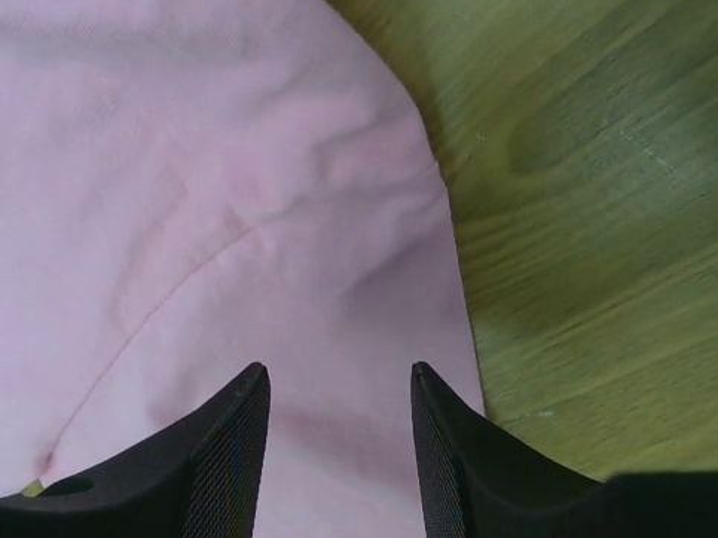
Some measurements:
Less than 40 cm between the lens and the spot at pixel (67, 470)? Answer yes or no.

yes

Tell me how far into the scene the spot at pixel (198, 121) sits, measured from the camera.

about 16.1 cm

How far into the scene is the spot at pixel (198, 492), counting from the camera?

about 8.5 cm

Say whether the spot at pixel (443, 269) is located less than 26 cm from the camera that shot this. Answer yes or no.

yes

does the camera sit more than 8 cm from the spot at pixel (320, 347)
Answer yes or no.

yes

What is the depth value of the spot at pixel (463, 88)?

about 14.0 cm

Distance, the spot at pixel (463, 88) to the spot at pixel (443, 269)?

about 4.7 cm

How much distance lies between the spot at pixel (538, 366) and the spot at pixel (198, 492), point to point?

about 10.7 cm

